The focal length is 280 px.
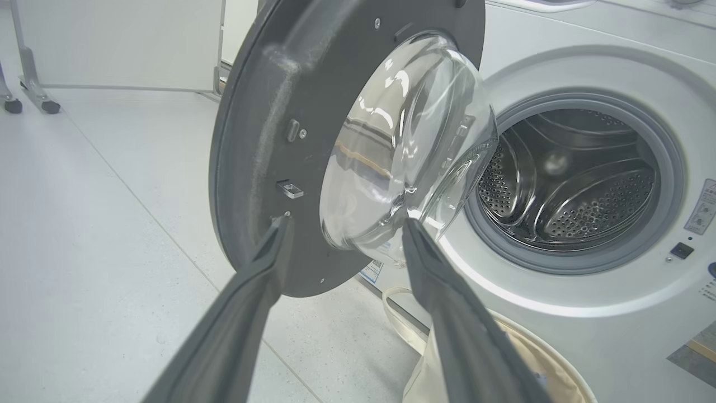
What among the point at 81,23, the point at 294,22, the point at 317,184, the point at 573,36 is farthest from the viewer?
the point at 81,23

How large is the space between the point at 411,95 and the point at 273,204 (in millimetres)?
142

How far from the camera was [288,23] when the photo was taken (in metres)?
0.168

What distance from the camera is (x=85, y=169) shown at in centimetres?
96.9

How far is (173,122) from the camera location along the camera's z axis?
1536 millimetres

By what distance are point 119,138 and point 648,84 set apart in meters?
1.740

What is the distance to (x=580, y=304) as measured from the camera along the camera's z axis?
1.652 feet

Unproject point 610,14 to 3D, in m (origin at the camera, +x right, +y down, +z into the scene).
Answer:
(0.379, -0.268, 0.377)

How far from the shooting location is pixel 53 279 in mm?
599

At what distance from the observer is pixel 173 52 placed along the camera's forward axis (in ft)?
5.172

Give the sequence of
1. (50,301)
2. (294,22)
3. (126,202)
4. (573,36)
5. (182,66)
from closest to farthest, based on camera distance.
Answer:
(294,22)
(573,36)
(50,301)
(126,202)
(182,66)

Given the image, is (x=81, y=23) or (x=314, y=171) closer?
(x=314, y=171)

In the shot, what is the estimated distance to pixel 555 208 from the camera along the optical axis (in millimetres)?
498

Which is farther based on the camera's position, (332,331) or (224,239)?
(332,331)

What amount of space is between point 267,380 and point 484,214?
21.99 inches

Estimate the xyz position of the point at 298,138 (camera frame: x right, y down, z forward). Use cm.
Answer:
(-3.9, -3.9, 19.1)

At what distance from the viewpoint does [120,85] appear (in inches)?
59.00

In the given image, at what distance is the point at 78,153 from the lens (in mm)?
1045

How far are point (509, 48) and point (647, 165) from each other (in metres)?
0.280

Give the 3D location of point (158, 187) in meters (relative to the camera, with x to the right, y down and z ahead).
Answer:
(-0.721, -0.027, 0.991)

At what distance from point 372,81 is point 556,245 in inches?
19.69

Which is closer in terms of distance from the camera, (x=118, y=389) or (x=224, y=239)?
(x=224, y=239)

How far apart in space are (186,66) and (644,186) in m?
2.097
